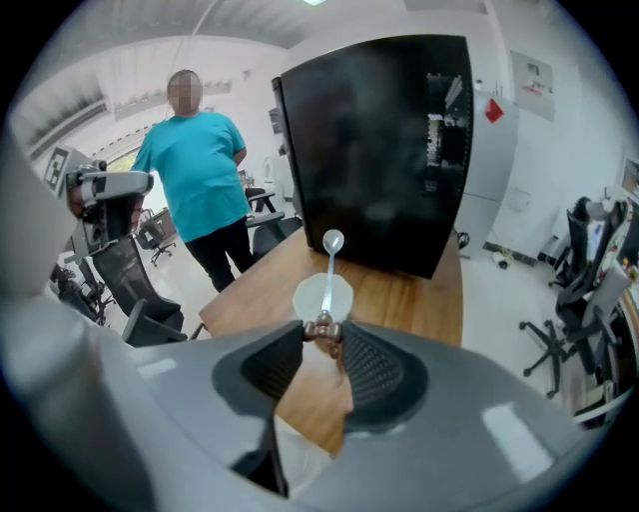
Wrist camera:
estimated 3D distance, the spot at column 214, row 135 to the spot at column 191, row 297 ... 66.1 inches.
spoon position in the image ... column 333, row 242
